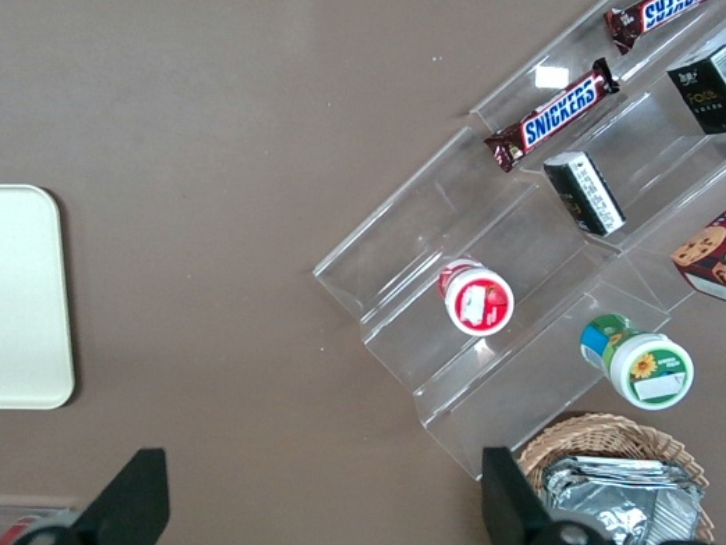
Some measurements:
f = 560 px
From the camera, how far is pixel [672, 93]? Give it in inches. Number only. 22.1
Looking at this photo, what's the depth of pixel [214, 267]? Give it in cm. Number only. 61.7
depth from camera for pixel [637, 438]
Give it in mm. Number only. 601
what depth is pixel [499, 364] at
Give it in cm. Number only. 52.6
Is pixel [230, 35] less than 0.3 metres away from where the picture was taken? no
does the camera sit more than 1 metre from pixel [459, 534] no
